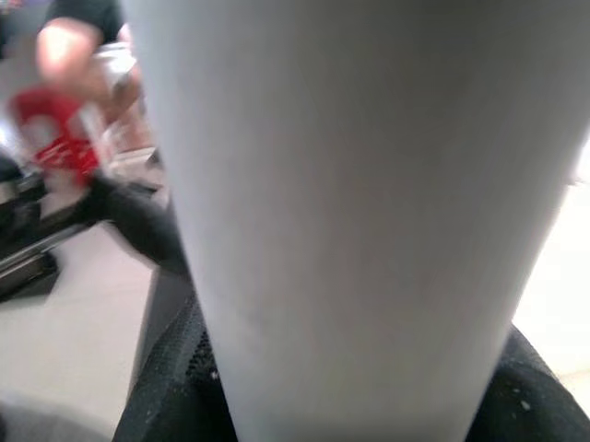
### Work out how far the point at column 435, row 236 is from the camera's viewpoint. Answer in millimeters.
The camera is 41 mm from the point at column 435, row 236.

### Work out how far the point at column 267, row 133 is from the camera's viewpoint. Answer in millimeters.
The camera is 39 mm from the point at column 267, row 133.

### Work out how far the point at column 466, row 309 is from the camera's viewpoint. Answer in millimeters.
The camera is 49 mm from the point at column 466, row 309.

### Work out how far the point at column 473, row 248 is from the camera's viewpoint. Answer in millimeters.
The camera is 44 mm from the point at column 473, row 248.

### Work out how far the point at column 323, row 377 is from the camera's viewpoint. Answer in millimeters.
The camera is 57 mm from the point at column 323, row 377.

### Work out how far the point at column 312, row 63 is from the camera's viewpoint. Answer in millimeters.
The camera is 34 mm from the point at column 312, row 63.

